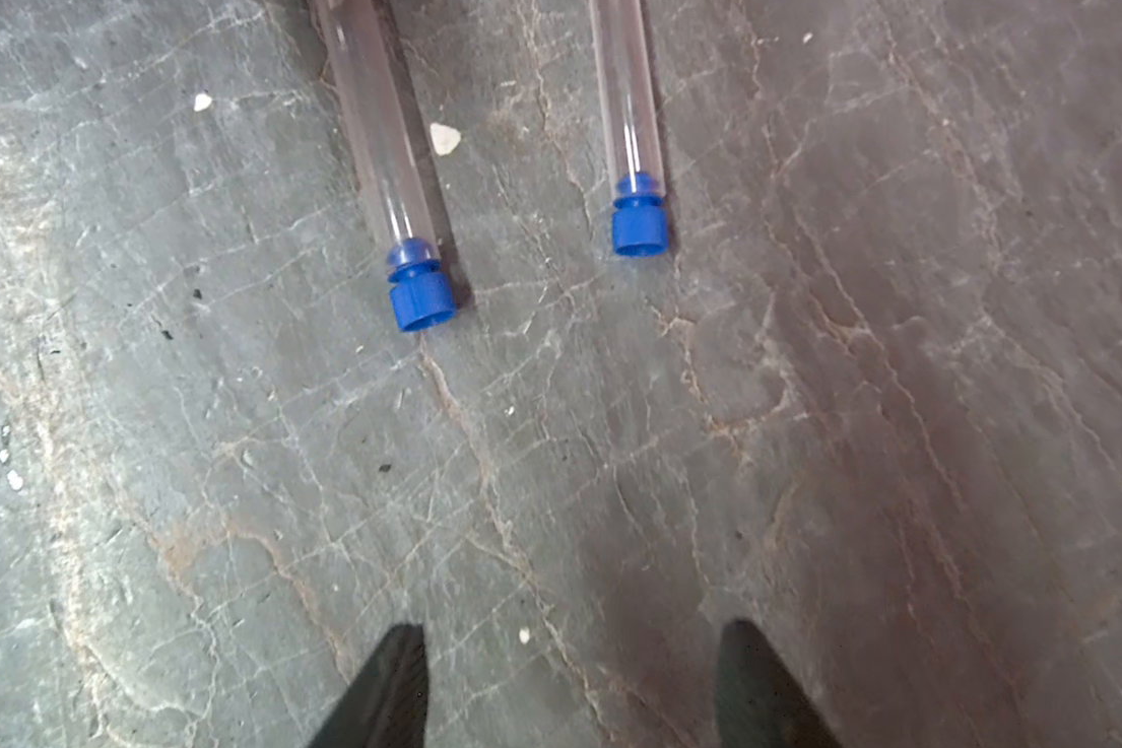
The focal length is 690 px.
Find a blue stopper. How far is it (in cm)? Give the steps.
Pixel: (421, 288)
Edges: (403, 241), (431, 326)
Span in pixels = sqrt((431 - 403)**2 + (326 - 241)**2) = 89 px
Physical span ~ 2.3 cm
Depth = focal length * physical span / span in pixels = 690 * 2.3 / 89 = 17.8 cm
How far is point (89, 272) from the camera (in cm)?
17.0
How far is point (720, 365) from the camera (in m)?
0.200
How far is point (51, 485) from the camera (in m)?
0.162
